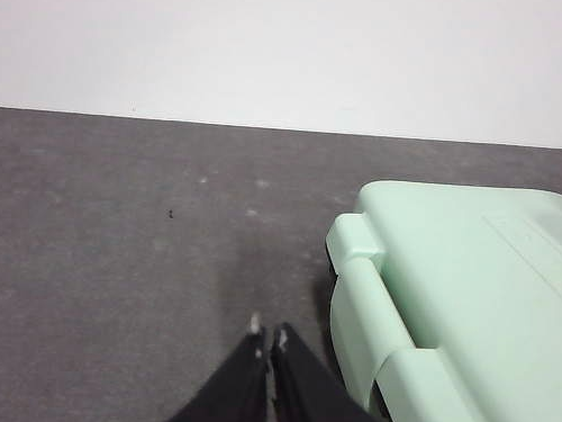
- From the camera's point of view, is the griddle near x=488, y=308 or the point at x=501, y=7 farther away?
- The point at x=501, y=7.
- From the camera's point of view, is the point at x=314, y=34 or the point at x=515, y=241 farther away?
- The point at x=314, y=34.
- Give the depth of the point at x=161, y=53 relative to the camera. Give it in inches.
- About 26 in.
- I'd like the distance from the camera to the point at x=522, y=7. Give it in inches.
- About 27 in.
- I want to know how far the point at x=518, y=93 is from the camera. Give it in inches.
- About 29 in.
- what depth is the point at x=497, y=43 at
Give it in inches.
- About 28 in.
